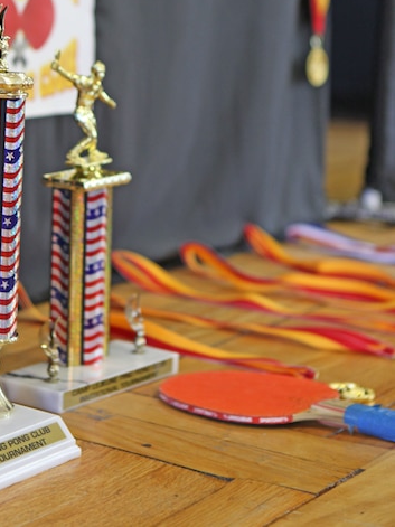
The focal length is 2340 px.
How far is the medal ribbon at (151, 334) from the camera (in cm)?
259.5
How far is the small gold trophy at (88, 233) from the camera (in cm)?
244.4
